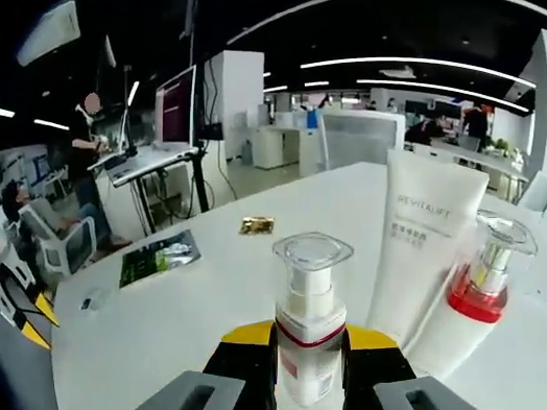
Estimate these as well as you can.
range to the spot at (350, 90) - 4.83 m
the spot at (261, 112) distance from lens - 3.79 m
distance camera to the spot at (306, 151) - 2.82 m
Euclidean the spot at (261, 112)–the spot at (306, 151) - 1.55 m
